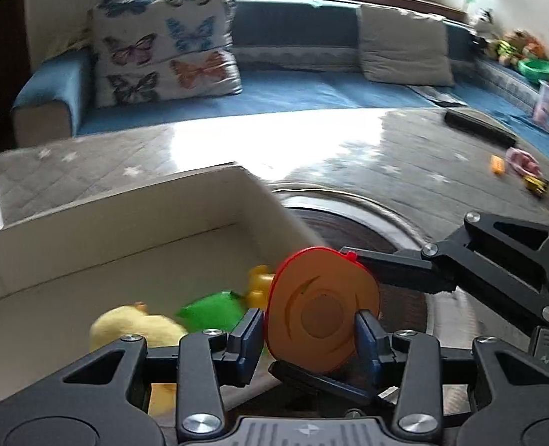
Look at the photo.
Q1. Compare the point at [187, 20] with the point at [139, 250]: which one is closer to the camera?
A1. the point at [139, 250]

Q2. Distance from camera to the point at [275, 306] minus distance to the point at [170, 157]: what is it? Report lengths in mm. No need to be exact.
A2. -307 mm

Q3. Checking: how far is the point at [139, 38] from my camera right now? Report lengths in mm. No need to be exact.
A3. 1316 mm

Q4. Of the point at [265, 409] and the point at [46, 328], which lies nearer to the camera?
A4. the point at [265, 409]

